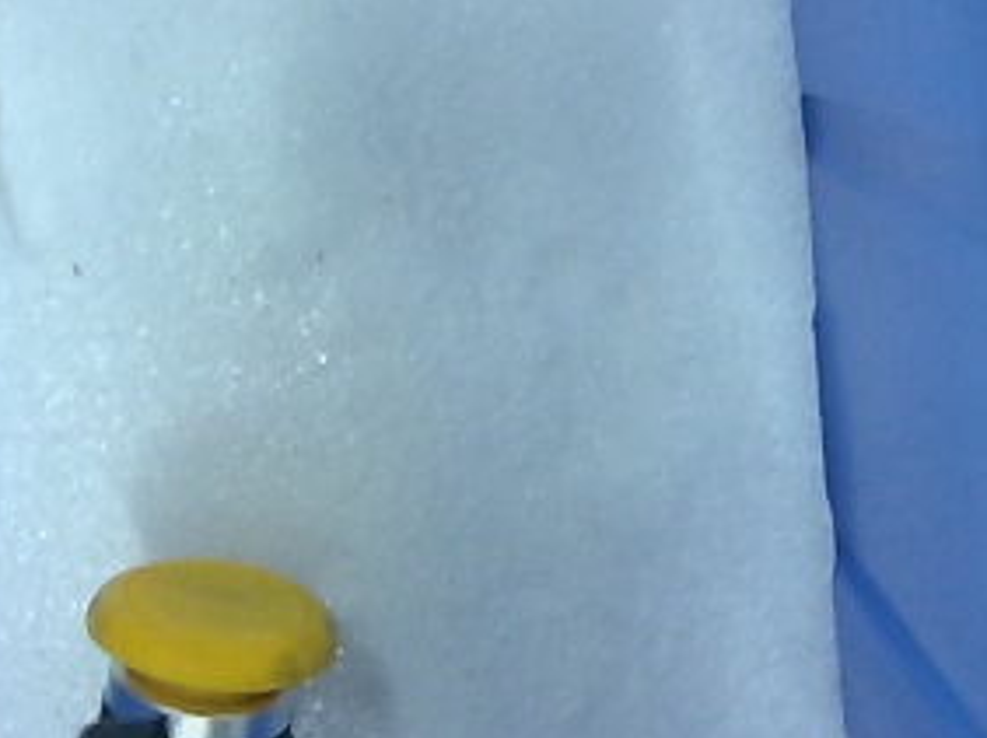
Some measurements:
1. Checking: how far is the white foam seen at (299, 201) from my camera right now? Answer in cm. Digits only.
26.8
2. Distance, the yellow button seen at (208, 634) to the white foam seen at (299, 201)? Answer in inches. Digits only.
2.7
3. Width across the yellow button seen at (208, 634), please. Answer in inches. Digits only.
1.4
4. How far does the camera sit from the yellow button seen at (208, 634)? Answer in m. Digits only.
0.245
